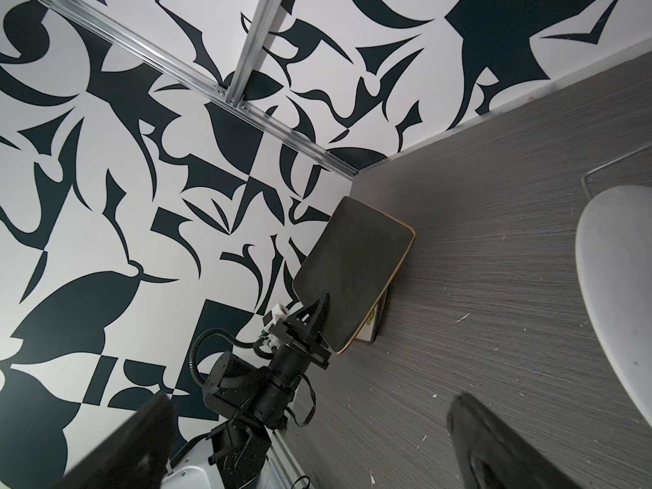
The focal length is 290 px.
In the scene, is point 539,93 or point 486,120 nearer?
point 539,93

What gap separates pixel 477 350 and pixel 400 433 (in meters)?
0.178

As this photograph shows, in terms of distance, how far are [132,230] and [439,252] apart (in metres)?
0.658

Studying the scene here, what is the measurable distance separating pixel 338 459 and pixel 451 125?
0.669 metres

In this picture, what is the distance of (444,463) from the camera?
395mm

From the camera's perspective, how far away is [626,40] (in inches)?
15.34

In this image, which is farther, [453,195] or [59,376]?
[59,376]

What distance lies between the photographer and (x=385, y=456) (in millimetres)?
475

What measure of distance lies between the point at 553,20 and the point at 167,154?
2.464 feet

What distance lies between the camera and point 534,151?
0.434m

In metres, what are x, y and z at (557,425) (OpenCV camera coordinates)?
(0.243, 0.177, 0.316)

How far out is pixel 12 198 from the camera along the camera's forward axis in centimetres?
54.7

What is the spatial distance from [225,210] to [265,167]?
0.163 m

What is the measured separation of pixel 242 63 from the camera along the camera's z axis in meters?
0.588

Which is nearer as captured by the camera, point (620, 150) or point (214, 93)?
point (620, 150)

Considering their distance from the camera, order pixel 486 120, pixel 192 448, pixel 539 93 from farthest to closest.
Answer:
pixel 486 120
pixel 539 93
pixel 192 448

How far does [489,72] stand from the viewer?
0.488 metres

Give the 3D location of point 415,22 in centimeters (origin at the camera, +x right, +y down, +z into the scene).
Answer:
(13.6, -32.1, 45.1)

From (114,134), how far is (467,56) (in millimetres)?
728

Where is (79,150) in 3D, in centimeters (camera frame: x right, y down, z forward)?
(-53.5, -19.3, 60.3)

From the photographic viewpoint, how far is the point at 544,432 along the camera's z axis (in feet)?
1.057

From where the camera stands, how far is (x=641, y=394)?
0.154 metres

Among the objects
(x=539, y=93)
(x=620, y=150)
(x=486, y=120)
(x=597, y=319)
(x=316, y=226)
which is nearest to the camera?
(x=597, y=319)
